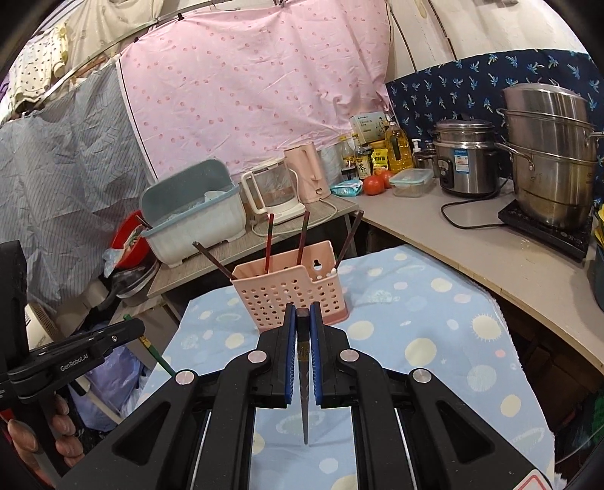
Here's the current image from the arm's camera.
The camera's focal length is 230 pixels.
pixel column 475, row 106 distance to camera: 61cm
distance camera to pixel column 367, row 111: 110cm
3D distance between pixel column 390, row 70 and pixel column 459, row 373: 145cm
